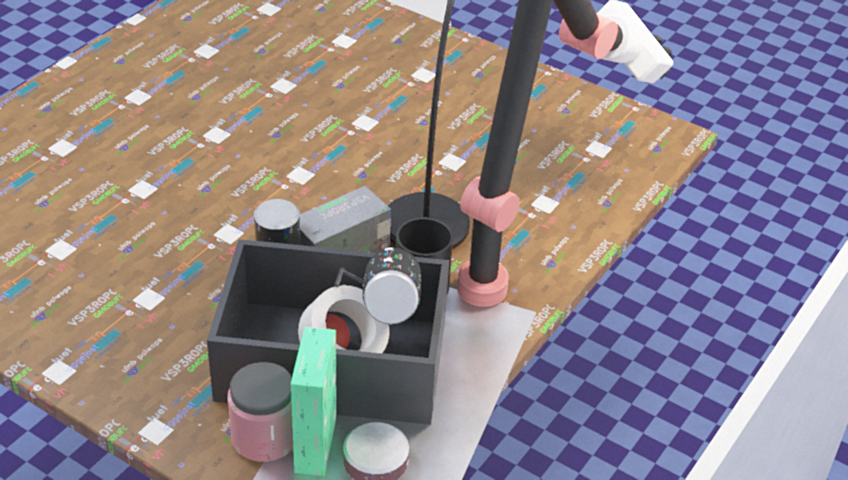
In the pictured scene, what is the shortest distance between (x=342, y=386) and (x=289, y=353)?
0.288 ft

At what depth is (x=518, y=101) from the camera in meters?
1.784

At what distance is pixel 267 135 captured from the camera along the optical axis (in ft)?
7.460

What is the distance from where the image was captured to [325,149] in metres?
2.251

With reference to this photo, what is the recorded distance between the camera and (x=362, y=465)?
5.616 ft

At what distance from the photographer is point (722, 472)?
1439mm

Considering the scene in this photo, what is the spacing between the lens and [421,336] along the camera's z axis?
6.333ft

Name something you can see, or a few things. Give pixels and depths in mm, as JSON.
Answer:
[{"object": "can", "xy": [375, 452], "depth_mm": 1728}]

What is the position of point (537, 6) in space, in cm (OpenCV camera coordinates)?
(14.5, -29.8, 170.9)

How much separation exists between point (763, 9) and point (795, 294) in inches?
50.53

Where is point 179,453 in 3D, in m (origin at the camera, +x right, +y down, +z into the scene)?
(-0.321, 0.280, 1.760)

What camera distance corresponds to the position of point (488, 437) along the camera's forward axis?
283.6cm

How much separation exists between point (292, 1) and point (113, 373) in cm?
99.2

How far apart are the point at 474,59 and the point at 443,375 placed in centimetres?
78.9

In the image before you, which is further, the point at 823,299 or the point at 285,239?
the point at 285,239

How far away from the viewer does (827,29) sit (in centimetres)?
408.2

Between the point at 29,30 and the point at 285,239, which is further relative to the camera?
the point at 29,30
